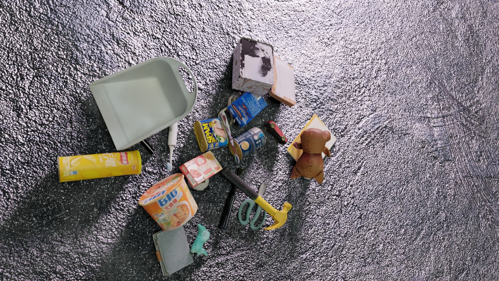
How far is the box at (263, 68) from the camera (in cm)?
127.6
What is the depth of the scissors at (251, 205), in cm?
124.1
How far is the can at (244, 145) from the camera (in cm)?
122.7
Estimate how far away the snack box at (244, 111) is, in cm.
125.1
